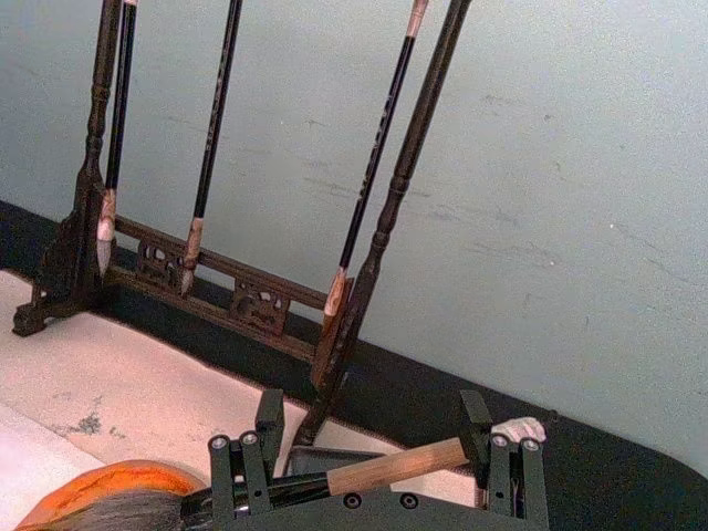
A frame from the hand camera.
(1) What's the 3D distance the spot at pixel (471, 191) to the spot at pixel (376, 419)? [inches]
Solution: Roughly 9.4 inches.
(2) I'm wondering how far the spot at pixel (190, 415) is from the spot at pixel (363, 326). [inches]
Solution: Roughly 9.2 inches.
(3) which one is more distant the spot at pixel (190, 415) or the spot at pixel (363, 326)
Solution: The spot at pixel (363, 326).
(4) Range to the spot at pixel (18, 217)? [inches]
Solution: Roughly 22.5 inches.
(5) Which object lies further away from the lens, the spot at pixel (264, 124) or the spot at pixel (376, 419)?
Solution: The spot at pixel (264, 124).
